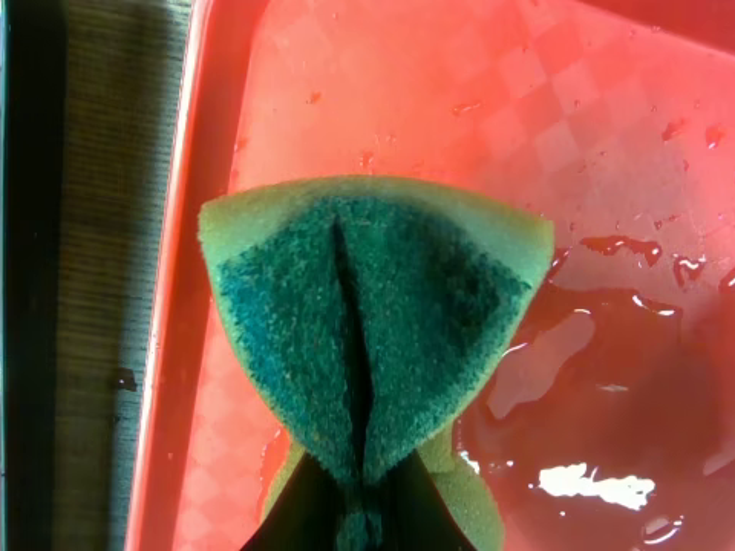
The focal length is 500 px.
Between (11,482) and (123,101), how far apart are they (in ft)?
0.442

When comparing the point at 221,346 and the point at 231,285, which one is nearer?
the point at 231,285

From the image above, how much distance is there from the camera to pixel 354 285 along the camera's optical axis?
0.254 ft

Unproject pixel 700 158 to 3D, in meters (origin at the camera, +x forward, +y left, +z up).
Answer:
(0.156, -0.105, 0.037)

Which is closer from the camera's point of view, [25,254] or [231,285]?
[231,285]

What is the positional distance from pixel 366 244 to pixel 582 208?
10.6 centimetres

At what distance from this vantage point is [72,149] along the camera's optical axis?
5.43 inches

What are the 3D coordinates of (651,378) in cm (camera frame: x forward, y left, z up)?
(18.1, -10.4, -3.8)

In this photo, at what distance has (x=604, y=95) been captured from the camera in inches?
5.76

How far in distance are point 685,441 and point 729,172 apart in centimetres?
10.4

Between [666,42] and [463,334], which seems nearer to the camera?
[463,334]

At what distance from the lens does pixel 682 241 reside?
164mm

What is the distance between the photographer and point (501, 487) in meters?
0.190

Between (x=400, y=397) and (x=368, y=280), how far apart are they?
0.018 meters

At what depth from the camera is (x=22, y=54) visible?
0.421 ft

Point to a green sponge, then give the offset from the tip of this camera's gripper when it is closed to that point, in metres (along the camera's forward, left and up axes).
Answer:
(363, 306), offset (-0.018, -0.001, 0.029)

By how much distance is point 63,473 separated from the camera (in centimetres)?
16.9

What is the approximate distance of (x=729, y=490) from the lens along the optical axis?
0.204 meters
